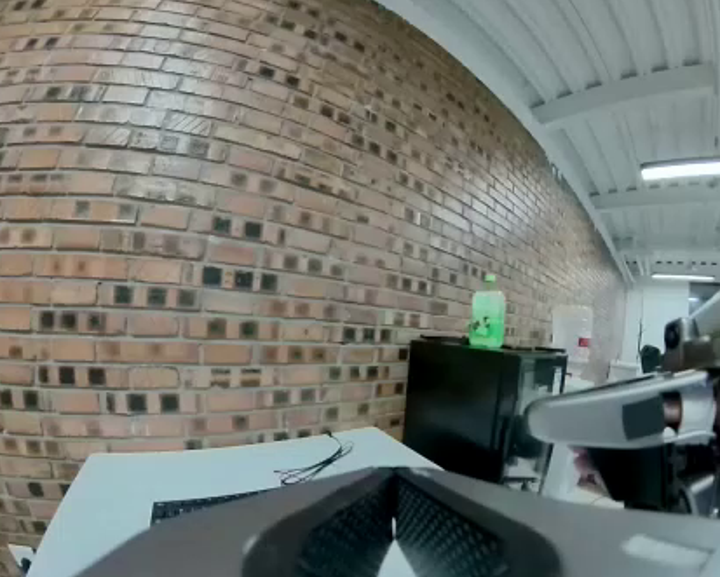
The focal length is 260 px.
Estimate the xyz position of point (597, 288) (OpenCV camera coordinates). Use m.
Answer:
(2.674, -0.121, 2.355)

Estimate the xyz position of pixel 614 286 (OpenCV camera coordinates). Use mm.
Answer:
(3963, -222, 3119)

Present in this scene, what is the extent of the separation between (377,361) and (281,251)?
1.414ft

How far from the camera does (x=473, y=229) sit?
1.081 metres

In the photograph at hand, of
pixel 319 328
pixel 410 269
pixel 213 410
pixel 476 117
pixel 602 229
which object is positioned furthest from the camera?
pixel 602 229

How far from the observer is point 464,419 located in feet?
2.015

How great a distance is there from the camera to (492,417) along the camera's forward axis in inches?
21.36

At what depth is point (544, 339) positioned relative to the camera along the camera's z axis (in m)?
1.485

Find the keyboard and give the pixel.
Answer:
(210, 506)

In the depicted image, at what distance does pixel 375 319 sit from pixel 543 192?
1.562 m

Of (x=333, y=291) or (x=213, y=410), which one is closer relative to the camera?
(x=213, y=410)

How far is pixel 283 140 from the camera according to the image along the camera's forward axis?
2.250ft

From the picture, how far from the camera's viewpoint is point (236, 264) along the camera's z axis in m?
0.614

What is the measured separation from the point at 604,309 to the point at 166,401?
418.4 cm

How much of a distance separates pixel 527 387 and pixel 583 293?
224.7 cm

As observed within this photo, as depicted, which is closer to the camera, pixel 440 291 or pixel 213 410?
pixel 213 410

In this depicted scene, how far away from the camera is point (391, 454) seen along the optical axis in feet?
1.922

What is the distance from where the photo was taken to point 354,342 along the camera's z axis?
2.500ft
